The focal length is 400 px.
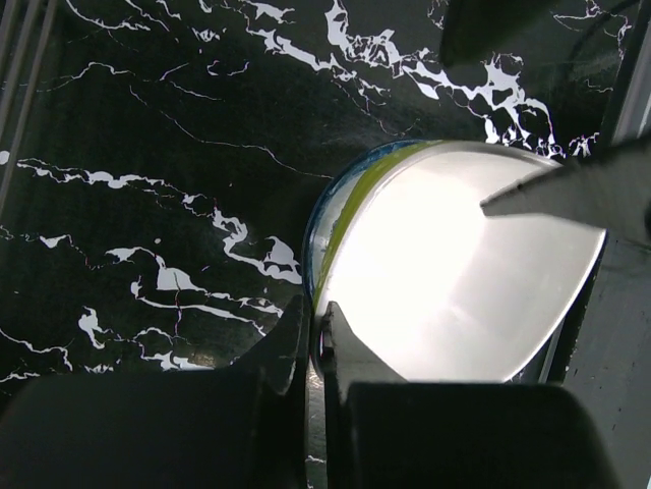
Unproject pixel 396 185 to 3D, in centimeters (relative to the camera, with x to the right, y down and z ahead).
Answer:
(2.8, -2.5, 15.8)

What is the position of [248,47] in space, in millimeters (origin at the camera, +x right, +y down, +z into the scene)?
(-43, -111, 219)

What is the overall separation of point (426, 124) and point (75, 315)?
23.2cm

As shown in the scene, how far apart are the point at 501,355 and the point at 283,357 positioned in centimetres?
12.0

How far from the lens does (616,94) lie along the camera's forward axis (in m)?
0.291

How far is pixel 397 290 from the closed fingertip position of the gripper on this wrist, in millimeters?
43

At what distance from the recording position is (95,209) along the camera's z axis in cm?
20.7

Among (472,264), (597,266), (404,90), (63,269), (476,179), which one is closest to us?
(476,179)

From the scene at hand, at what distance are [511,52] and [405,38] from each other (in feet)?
0.258

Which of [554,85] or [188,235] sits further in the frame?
[554,85]

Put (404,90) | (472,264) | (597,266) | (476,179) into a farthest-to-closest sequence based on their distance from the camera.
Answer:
(597,266) → (404,90) → (472,264) → (476,179)

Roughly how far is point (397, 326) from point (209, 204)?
0.403 ft

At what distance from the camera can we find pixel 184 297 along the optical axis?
0.223 meters

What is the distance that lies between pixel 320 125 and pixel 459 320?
134 millimetres

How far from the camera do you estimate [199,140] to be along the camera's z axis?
0.217 metres

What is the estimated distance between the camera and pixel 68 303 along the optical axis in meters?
0.208

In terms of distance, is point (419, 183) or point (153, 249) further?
point (153, 249)

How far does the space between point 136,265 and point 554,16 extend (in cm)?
31.5

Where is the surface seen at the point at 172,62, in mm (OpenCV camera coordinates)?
(-82, -99, 209)

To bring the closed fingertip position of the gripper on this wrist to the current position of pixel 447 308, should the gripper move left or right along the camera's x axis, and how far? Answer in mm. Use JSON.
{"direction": "right", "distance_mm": 57}

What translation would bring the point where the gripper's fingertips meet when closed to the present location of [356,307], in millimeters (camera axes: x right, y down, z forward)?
(11, -1, -25)

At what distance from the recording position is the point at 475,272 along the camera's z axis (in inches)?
6.99

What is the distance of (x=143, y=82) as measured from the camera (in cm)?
20.7

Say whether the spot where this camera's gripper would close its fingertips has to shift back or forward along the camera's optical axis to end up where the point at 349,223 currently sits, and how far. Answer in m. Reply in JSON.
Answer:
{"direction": "back", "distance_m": 0.035}

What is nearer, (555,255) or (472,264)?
(555,255)

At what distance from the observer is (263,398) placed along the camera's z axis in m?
0.048

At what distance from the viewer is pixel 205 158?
0.219 meters
